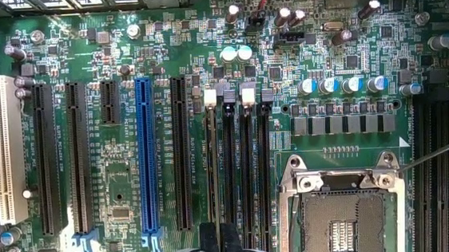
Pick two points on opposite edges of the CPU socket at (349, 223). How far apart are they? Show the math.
Real span ≈ 7.7 cm
Endpoints: (279, 226), (405, 221)
Span in pixels = √((405 − 279)² + (226 − 221)²) = 126 px
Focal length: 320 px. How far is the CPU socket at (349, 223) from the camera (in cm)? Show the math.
Distance from the camera = focal length × real span / span in pixels = 320 × 7.7 / 126 = 19.6 cm
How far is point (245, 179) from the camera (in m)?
0.188
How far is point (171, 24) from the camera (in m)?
0.188
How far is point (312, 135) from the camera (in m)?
0.185
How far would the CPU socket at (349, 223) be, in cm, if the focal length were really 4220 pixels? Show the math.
Distance from the camera = focal length × real span / span in pixels = 4220 × 7.7 / 126 = 257.9 cm
